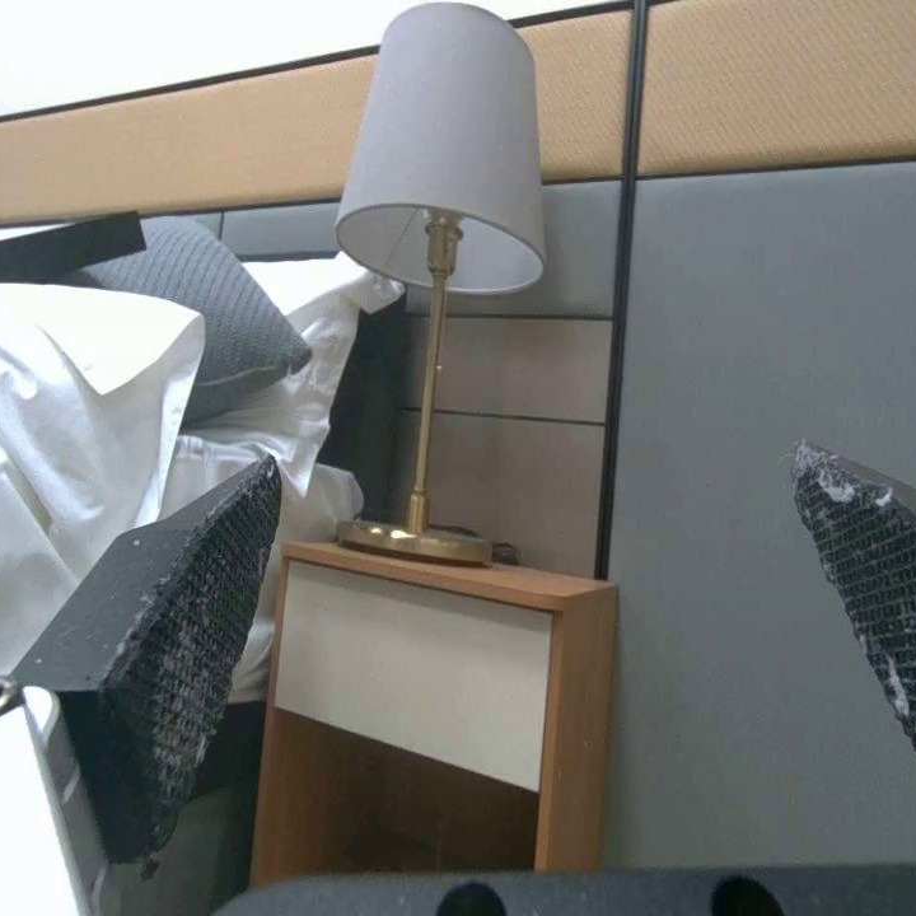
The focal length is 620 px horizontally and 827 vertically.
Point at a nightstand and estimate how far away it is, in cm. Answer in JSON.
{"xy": [431, 713], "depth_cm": 69.9}
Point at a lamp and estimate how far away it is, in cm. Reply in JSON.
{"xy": [440, 167], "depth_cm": 82.9}
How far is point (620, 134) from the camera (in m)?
0.969
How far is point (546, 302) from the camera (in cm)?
101.8
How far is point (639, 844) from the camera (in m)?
0.932
